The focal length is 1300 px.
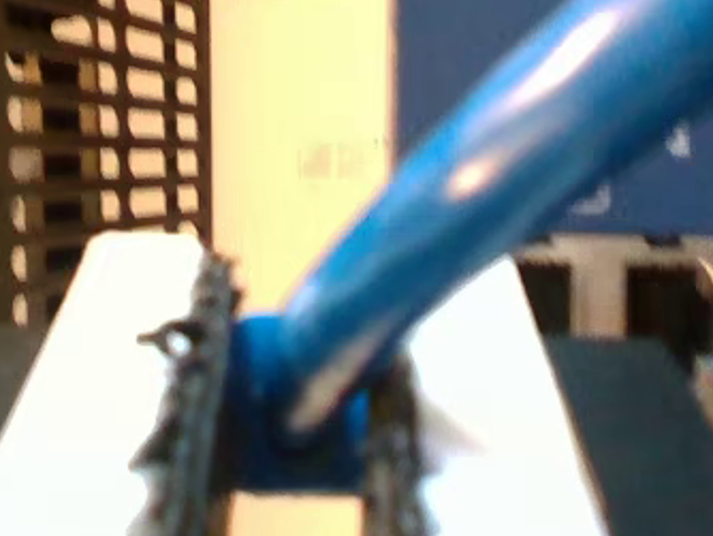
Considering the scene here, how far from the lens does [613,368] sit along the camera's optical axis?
3.55 inches

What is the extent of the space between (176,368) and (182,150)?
50.0 cm

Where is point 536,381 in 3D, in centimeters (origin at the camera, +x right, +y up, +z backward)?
(1.2, -0.8, -8.8)

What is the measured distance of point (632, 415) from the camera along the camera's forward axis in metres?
0.084

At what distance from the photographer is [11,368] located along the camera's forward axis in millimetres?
88

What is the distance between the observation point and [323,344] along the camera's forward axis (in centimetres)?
8.5

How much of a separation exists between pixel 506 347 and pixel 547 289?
0.056 m

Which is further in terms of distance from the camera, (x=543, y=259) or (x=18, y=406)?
(x=543, y=259)

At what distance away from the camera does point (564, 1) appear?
0.142m

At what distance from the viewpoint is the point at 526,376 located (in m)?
0.088

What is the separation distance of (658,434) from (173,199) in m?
0.501

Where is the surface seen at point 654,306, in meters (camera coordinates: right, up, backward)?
(0.033, -0.004, -0.144)

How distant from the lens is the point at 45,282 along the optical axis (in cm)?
42.3

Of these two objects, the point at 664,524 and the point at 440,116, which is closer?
the point at 664,524

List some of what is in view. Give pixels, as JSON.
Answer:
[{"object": "blue cable", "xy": [641, 30]}]

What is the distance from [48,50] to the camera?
16.65 inches
